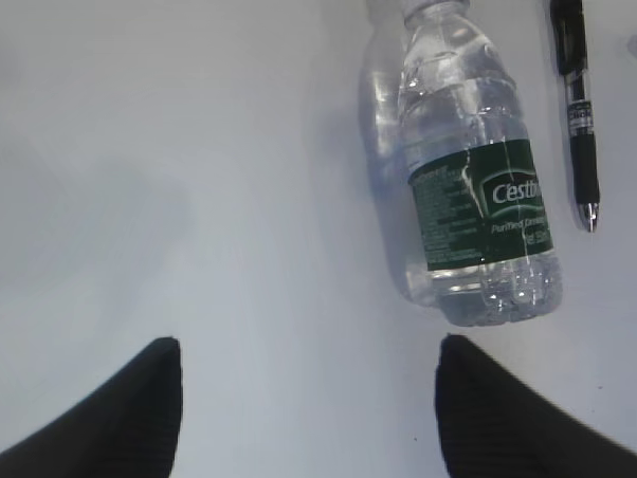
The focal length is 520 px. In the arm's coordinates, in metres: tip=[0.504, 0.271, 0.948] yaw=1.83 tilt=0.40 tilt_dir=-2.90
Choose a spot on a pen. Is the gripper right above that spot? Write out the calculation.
Pen: pixel (581, 129)
Where the gripper would land: (300, 302)
Gap right in the image ≈ 0.154 m
Gap up in the image ≈ 0.099 m
Image right, in the arm's axes = (cos(yaw), sin(yaw)) = (cos(1.83), sin(1.83)) = (-0.256, 0.967)
Image up, in the arm's axes = (-sin(yaw), cos(yaw)) = (-0.967, -0.256)
Move = gap right * image right + gap up * image up = 0.154 * (-0.256, 0.967) + 0.099 * (-0.967, -0.256) = (-0.135, 0.124) m
New position = tip + move = (0.504, 0.271) + (-0.135, 0.124) = (0.369, 0.395) m
Distance to move = sqrt((-0.135)^2 + 0.124^2) = 0.183 m
Lined up (within 0.02 m)? 0.183 >= 0.02, so no
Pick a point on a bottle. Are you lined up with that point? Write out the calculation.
Bottle: pixel (487, 238)
Where the gripper would land: (300, 302)
Gap right in the image ≈ 0.084 m
Gap up in the image ≈ 0.036 m
Image right, in the arm's axes = (cos(yaw), sin(yaw)) = (cos(1.83), sin(1.83)) = (-0.256, 0.967)
Image up, in the arm's axes = (-sin(yaw), cos(yaw)) = (-0.967, -0.256)
Move = gap right * image right + gap up * image up = 0.084 * (-0.256, 0.967) + 0.036 * (-0.967, -0.256) = (-0.056, 0.072) m
New position = tip + move = (0.504, 0.271) + (-0.056, 0.072) = (0.448, 0.343) m
Distance to move = sqrt((-0.056)^2 + 0.072^2) = 0.091 m
Lined up (within 0.02 m)? 0.091 >= 0.02, so no
